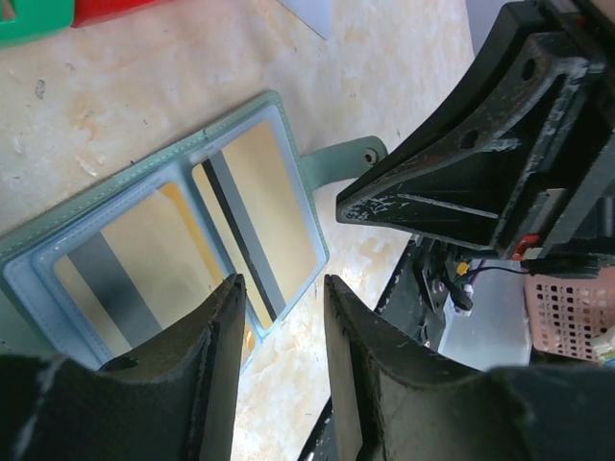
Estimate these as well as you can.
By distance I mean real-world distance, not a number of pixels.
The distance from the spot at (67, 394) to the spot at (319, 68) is 9.7 in.
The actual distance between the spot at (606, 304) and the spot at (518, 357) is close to 6.6 in.
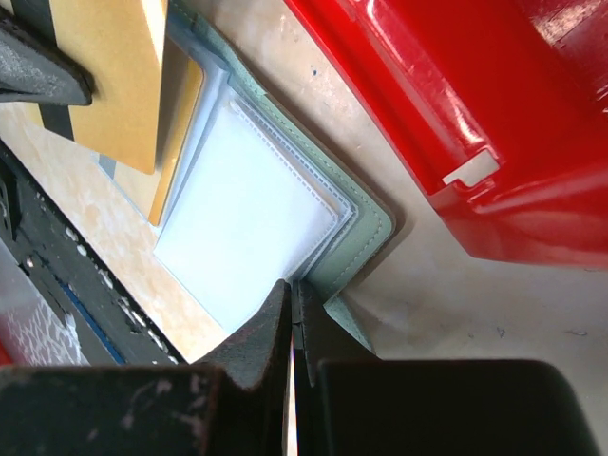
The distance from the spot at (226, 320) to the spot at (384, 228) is 4.0 in.
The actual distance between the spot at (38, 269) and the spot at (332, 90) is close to 13.4 in.
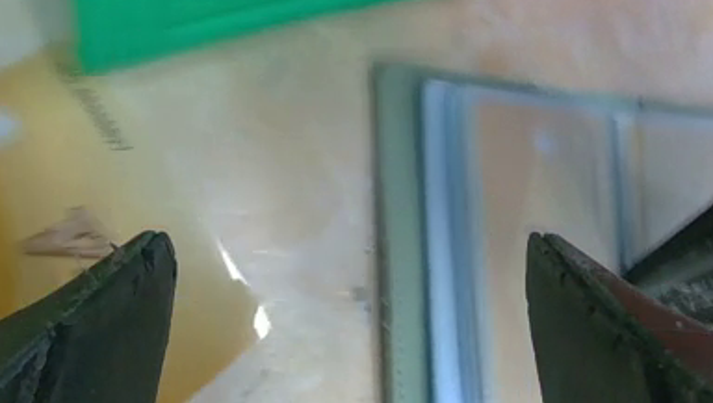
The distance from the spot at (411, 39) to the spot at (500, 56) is 1.3 in.
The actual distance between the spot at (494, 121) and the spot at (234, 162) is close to 3.3 in.
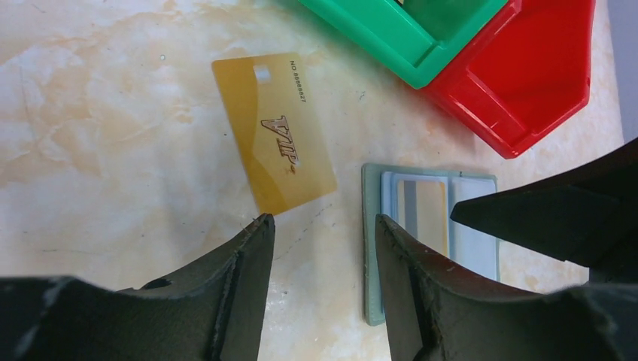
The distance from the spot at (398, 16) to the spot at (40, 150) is 6.9 in.
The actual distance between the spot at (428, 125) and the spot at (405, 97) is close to 1.2 in.
